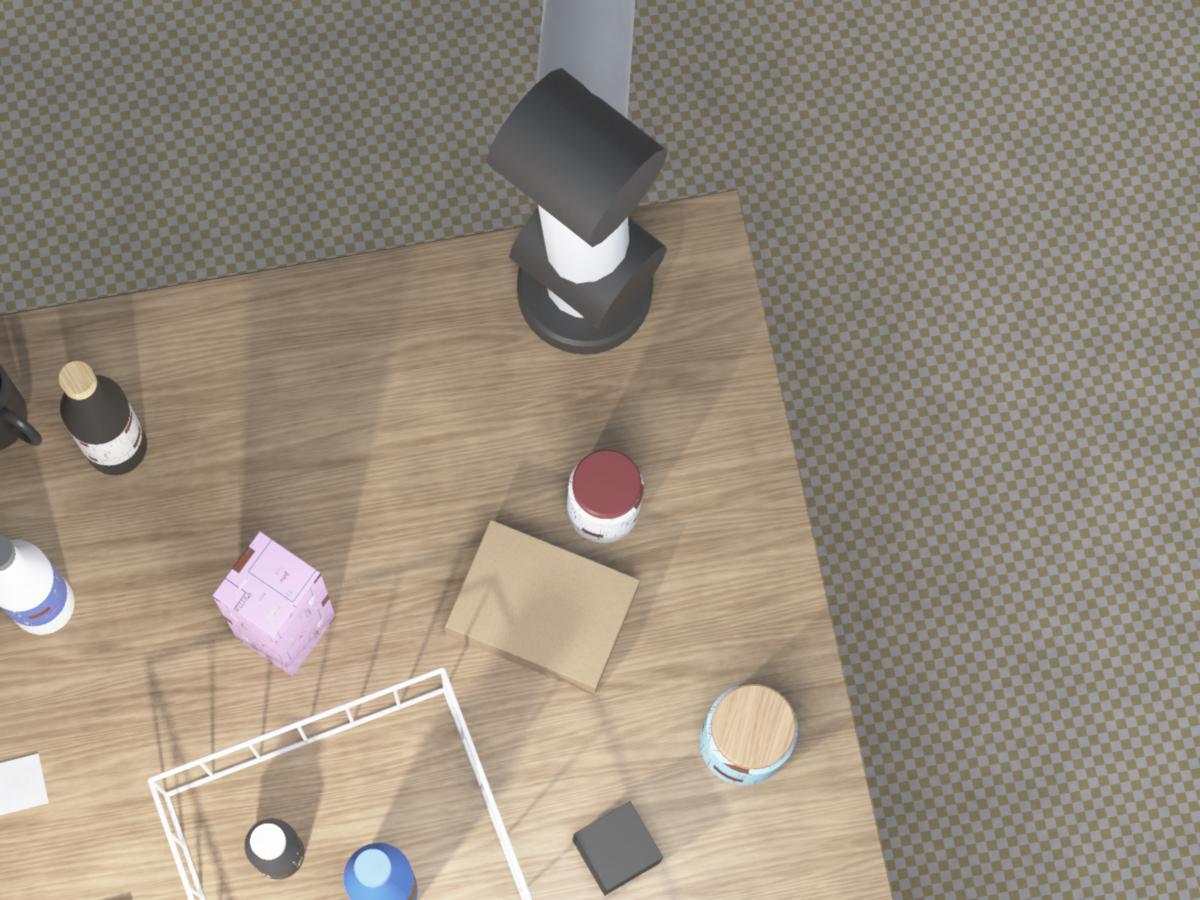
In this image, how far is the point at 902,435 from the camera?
3.273 meters

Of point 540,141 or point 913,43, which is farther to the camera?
point 913,43

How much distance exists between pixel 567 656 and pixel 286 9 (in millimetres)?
1372

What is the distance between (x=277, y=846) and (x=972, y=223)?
152.1 centimetres

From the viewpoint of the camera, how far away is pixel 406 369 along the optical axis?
96.37 inches

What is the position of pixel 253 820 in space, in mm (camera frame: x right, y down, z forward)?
(-321, 343, 2333)

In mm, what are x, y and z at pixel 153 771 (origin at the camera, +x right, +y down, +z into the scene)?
(-414, 298, 2341)

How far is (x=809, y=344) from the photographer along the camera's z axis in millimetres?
3299

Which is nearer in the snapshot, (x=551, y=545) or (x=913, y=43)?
(x=551, y=545)

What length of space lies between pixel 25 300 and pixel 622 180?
1.479 meters

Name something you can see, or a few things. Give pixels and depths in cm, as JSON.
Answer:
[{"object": "cube", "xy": [617, 848], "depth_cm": 227.9}, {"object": "bottle", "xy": [379, 874], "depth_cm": 209.6}]

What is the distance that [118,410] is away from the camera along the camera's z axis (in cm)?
227.2

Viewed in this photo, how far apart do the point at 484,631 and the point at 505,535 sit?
0.306 feet

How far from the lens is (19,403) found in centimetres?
238.1

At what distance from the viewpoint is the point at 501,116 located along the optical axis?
3.364 metres

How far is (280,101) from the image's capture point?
11.017 ft

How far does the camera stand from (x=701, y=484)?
2.430 m
